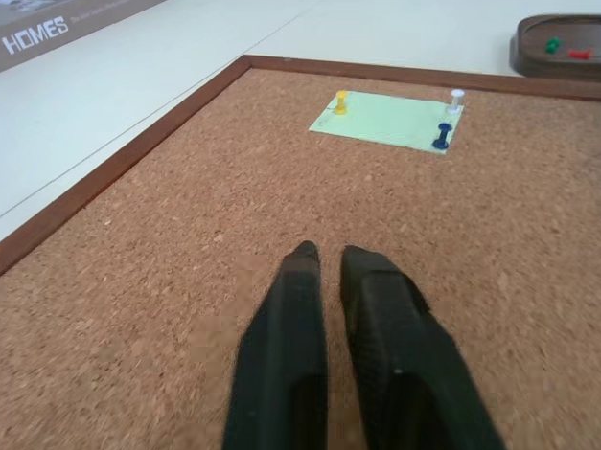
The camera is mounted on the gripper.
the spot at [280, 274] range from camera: 0.093 metres
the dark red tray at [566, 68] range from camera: 0.243 metres
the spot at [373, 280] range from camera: 0.076 metres
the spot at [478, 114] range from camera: 0.208 metres
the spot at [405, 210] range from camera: 0.161 metres
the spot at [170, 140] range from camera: 0.224 metres
